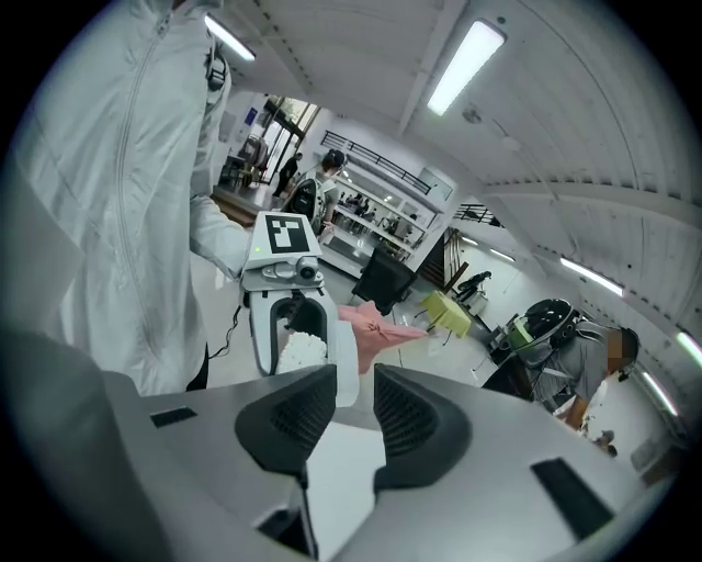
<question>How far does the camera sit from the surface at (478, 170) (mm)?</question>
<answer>2312 mm or so.</answer>
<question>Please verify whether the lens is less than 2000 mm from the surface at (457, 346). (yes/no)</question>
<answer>No.</answer>
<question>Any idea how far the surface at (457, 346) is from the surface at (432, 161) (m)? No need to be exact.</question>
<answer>Approximately 3.87 m.</answer>
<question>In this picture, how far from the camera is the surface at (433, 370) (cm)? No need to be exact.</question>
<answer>Maybe 222 cm.</answer>
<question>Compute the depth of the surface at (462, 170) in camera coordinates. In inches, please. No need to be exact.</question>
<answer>The camera is 101 in from the surface at (462, 170).</answer>
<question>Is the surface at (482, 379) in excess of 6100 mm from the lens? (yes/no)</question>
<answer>No.</answer>
